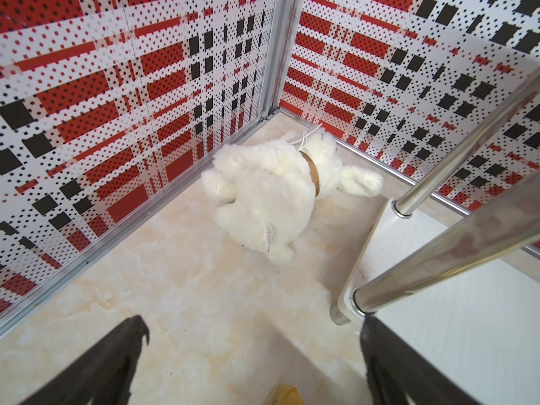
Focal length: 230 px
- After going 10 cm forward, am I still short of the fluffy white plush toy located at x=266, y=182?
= yes
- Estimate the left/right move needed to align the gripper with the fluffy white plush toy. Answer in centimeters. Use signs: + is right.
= 2.2
